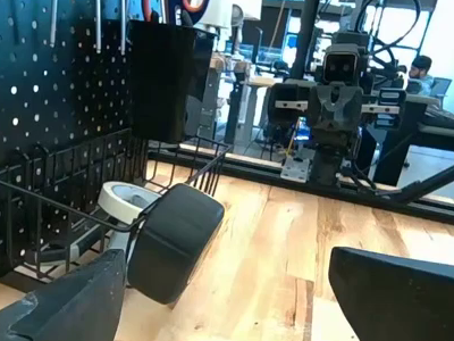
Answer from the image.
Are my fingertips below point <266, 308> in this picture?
no

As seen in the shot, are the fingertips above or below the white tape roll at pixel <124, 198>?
below

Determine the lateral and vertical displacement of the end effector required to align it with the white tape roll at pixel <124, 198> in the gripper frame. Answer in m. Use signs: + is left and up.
(0.095, -0.085)

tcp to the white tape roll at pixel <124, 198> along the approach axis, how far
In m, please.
0.304

